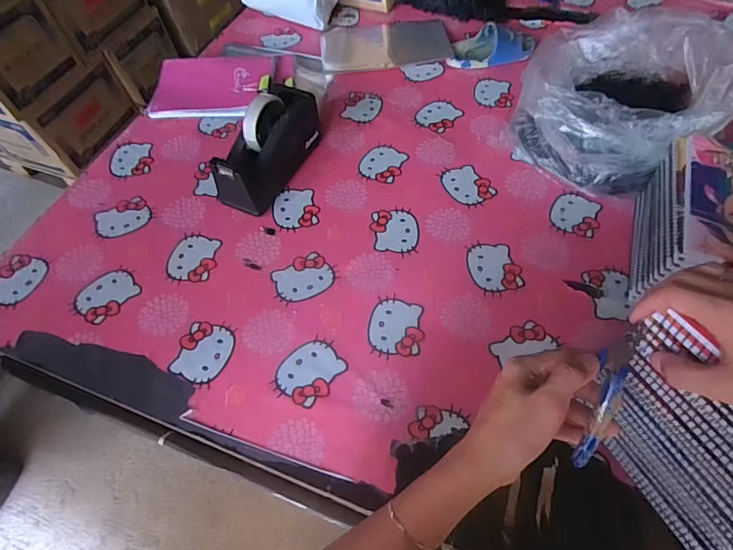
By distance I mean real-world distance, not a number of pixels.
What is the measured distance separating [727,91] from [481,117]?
0.36 m

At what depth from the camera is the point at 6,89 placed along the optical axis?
5.560 feet

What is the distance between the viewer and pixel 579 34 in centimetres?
67.6

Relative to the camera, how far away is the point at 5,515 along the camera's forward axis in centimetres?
138.4

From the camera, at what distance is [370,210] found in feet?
2.30

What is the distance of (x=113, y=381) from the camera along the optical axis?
1.894 ft

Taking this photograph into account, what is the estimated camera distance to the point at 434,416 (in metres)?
0.52

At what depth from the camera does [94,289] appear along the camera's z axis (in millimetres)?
661

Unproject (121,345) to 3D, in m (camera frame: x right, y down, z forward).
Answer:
(-0.325, 0.094, 0.604)

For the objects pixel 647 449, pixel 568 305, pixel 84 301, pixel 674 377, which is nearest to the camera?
pixel 674 377

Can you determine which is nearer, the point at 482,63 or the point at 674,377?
the point at 674,377

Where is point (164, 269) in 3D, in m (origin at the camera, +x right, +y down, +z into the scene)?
(-0.297, -0.009, 0.667)

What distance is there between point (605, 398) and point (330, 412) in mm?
313

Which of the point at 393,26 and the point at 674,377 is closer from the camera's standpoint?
the point at 674,377

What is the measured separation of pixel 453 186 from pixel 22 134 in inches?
77.75

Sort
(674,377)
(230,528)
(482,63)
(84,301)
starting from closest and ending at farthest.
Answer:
(674,377)
(84,301)
(482,63)
(230,528)

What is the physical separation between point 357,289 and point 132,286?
329mm

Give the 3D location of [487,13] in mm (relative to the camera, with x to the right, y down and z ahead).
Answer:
(266, -570, 940)

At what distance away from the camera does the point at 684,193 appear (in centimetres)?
52.7

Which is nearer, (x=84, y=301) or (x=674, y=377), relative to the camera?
(x=674, y=377)

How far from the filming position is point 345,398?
54.3cm

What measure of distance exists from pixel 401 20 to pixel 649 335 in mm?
938

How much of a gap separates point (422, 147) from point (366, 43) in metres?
0.44
